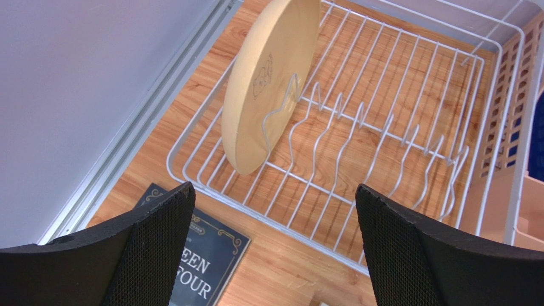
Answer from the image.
closer one? point (181, 253) / point (466, 189)
Reply in plain English.
Answer:
Of point (181, 253) and point (466, 189), the one in front from the camera's view is point (181, 253).
Give me the depth of point (389, 230). [millimeters] Reply in plain English.
Answer:
In camera coordinates, point (389, 230) has a depth of 103 millimeters.
Camera-to-point (240, 190) range? [millimeters] Reply in plain English.
Answer:
Seen from the camera, point (240, 190) lies at a depth of 360 millimeters.
Compute the depth of point (199, 64) in camera coordinates. [millimeters] Reply in plain English.
Answer:
In camera coordinates, point (199, 64) has a depth of 434 millimeters.
What's the depth of point (298, 264) in this frame? [millimeters] Reply in plain English.
Answer:
From the lens, point (298, 264) is about 330 millimeters away.
